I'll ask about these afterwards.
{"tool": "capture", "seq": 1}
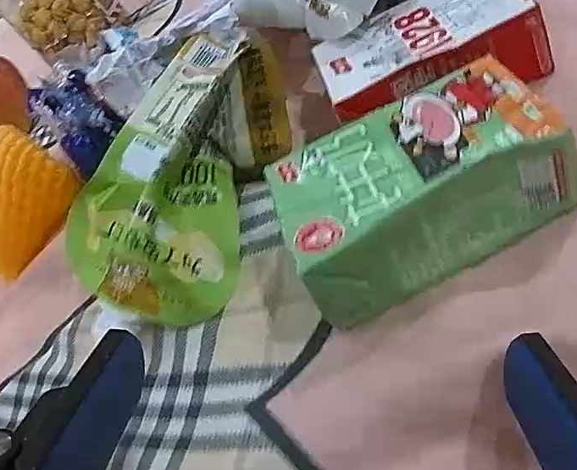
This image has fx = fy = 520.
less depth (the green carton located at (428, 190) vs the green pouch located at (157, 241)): green carton
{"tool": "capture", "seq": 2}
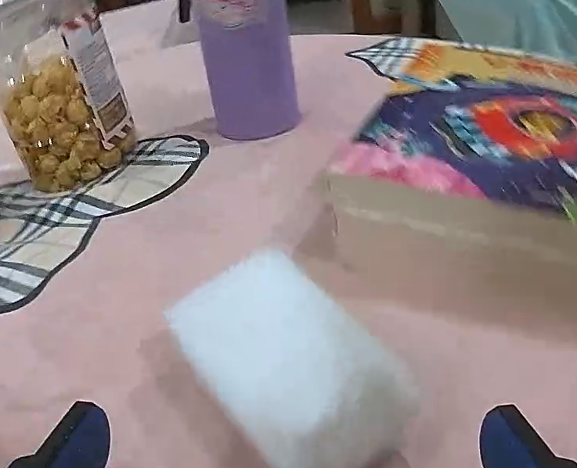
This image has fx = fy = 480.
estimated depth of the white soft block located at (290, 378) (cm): 12.9
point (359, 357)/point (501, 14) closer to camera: point (359, 357)
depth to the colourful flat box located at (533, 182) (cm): 17.5
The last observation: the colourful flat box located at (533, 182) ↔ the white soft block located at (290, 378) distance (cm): 12.3
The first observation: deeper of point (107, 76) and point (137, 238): point (107, 76)
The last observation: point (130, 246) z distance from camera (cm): 24.8
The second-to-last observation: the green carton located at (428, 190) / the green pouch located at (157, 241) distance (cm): 9.9
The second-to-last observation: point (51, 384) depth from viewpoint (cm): 20.4
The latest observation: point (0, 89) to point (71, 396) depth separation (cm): 11.9
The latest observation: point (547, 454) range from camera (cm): 8.0
